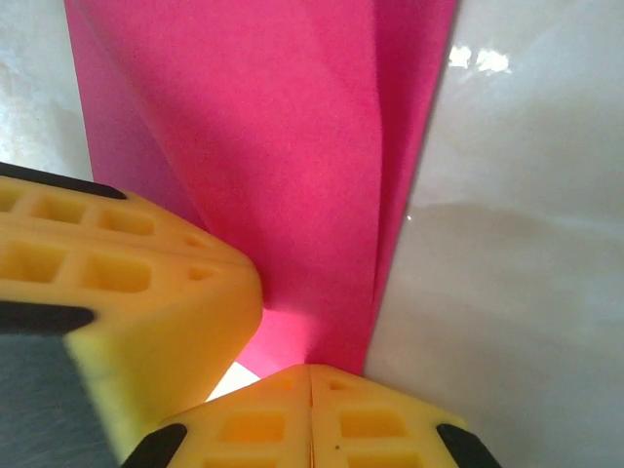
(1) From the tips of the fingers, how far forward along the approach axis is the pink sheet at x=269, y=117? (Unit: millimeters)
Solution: 7mm
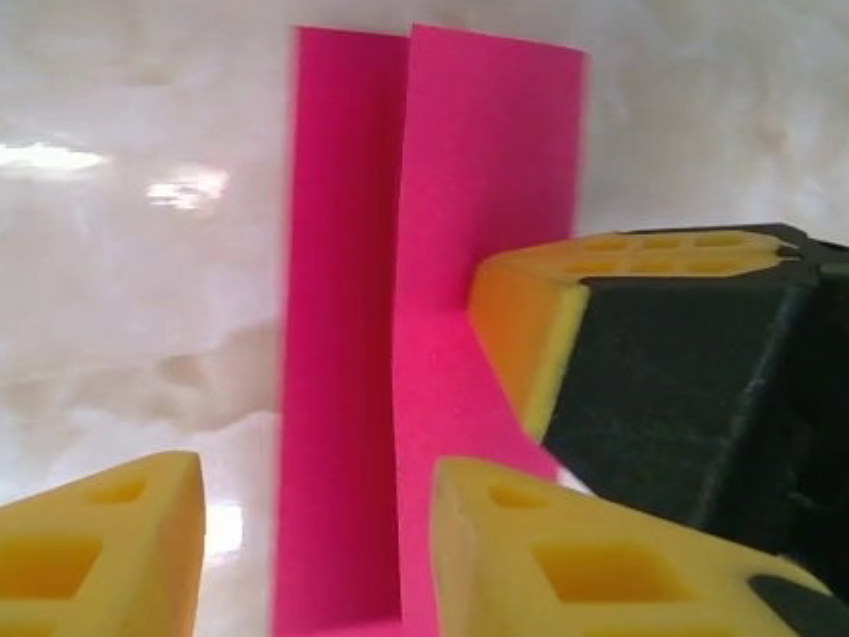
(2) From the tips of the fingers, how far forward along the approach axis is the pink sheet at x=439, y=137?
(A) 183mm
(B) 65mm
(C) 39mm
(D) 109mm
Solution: (D) 109mm
